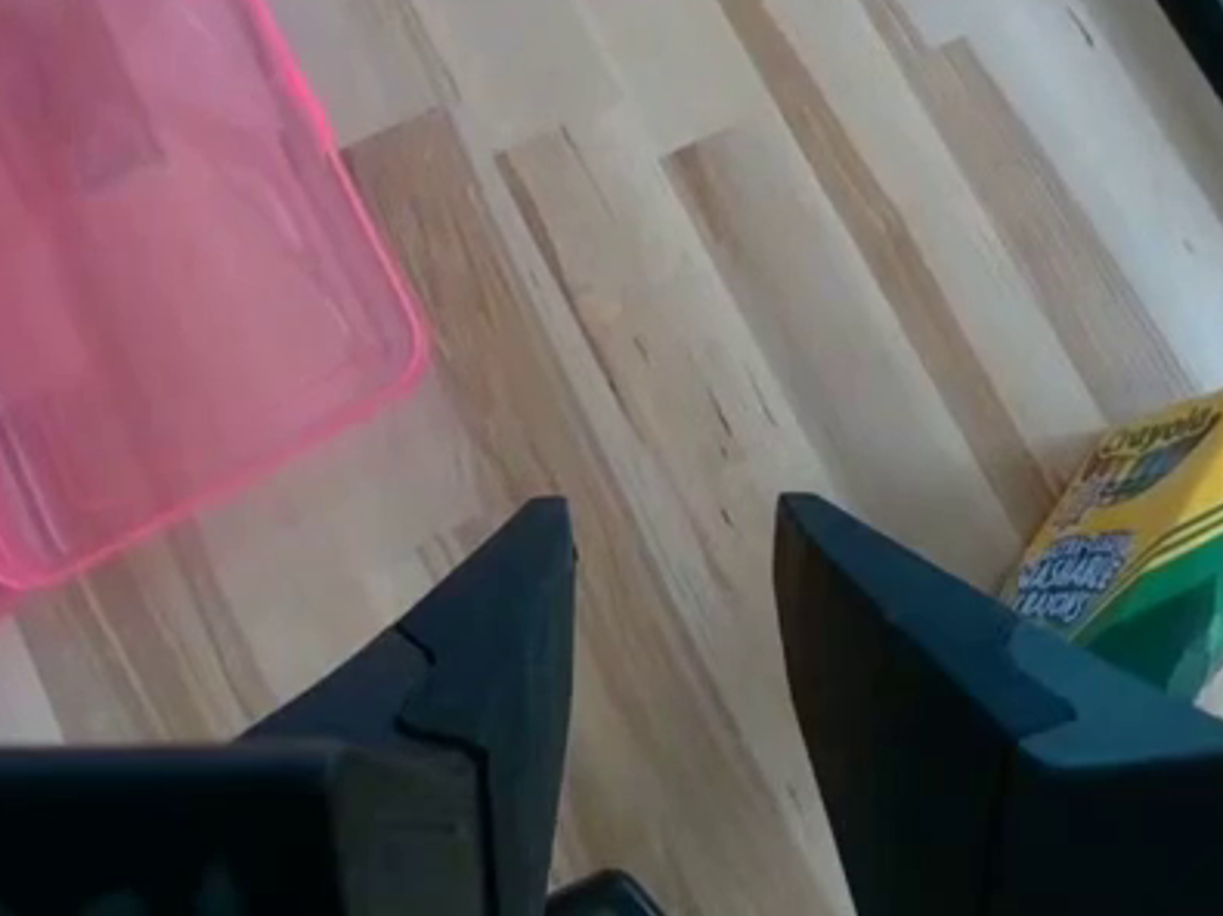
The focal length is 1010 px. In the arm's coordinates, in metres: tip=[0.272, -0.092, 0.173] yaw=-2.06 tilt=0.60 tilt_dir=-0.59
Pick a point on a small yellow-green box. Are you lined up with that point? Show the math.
Small yellow-green box: at (1178, 533)
Spot straight below the gripper: (582, 577)
Gap right in the image ≈ 0.133 m
Gap up in the image ≈ 0.007 m
Image right, in the arm's axes = (cos(yaw), sin(yaw)) = (cos(-2.06), sin(-2.06)) = (-0.470, -0.883)
Image up, in the arm's axes = (-sin(yaw), cos(yaw)) = (0.883, -0.470)
Move = gap right * image right + gap up * image up = 0.133 * (-0.470, -0.883) + 0.007 * (0.883, -0.470) = (-0.056, -0.121) m
Goal = tip + move = (0.272, -0.092) + (-0.056, -0.121) = (0.216, -0.213) m
Length of the move = sqrt((-0.056)^2 + (-0.121)^2) = 0.133 m
Lined up (within 0.02 m)? 0.133 >= 0.02, so no
